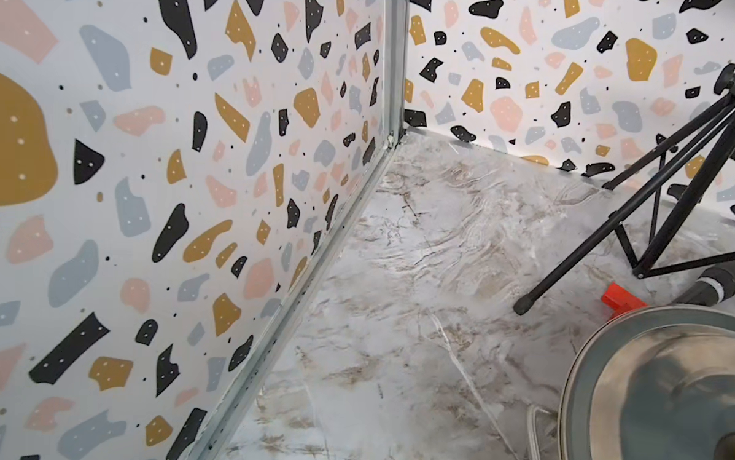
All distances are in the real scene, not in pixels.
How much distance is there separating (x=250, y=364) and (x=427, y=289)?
0.795ft

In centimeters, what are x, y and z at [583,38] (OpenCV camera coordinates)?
(31.4, -25.7, 58.3)

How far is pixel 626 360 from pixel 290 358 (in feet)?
1.152

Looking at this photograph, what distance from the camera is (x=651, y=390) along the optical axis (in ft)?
0.894

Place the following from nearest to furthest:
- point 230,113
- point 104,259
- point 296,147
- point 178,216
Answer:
1. point 104,259
2. point 178,216
3. point 230,113
4. point 296,147

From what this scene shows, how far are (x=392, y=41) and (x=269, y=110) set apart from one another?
1.017 feet

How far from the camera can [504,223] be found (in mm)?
614

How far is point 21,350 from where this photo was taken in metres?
0.293

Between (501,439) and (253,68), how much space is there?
43.6cm

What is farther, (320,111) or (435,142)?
(435,142)

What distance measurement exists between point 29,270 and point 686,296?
0.661 meters

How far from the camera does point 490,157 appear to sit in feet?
2.341

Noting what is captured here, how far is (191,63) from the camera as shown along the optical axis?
36.6cm

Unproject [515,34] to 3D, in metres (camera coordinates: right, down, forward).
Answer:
(0.226, -0.273, 0.622)

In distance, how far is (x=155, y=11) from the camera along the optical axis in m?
0.329

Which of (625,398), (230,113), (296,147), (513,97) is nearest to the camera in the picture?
(625,398)

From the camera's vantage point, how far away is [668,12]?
52.1 cm

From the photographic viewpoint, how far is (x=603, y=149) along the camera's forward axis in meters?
0.669

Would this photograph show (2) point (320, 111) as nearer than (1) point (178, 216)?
No

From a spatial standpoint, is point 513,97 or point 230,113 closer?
point 230,113

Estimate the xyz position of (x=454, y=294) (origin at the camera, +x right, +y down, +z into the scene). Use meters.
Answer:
(0.118, 0.082, 0.534)

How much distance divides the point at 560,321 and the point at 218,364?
1.385 ft

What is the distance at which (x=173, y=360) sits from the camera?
42.3cm
